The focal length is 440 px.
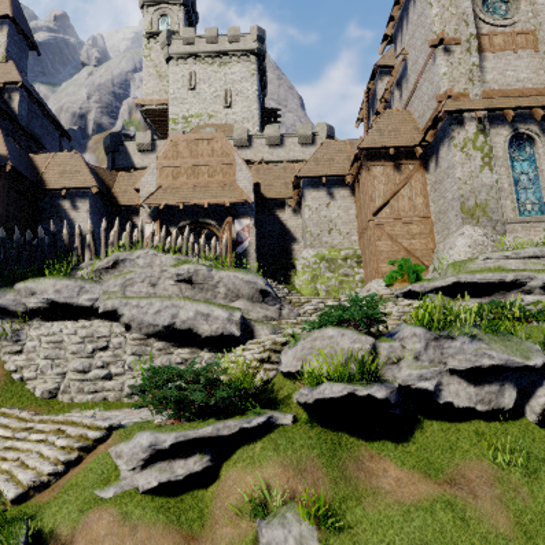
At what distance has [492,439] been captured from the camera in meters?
8.51

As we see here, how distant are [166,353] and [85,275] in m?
4.36

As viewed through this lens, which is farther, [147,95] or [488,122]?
[147,95]

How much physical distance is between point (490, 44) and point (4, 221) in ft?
79.7

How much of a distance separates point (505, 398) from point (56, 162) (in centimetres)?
2644

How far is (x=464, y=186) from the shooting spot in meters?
18.4

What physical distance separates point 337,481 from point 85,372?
966 cm

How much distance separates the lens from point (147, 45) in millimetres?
52902

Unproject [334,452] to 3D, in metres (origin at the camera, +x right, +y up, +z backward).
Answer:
(1.18, -3.44, -8.38)

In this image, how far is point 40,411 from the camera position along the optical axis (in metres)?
13.4

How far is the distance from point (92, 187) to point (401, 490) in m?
22.4

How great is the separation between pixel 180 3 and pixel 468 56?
46.1 meters

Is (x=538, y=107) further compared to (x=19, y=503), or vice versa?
(x=538, y=107)

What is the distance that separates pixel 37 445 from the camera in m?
10.5

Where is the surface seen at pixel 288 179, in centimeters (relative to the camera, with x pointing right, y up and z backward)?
(106, 610, -2876)

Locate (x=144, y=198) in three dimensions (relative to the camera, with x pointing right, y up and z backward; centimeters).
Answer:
(-719, 416, -2475)

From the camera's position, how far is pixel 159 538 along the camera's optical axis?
728 cm

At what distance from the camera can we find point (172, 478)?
780 centimetres

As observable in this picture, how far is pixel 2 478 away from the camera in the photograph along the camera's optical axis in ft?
31.4

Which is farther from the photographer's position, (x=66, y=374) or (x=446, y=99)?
(x=446, y=99)

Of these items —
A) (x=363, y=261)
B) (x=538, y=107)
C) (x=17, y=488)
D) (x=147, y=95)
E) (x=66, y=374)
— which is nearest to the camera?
(x=17, y=488)

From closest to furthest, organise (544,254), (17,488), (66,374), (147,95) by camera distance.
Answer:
(17,488) → (66,374) → (544,254) → (147,95)

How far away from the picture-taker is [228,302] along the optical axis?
52.3 feet
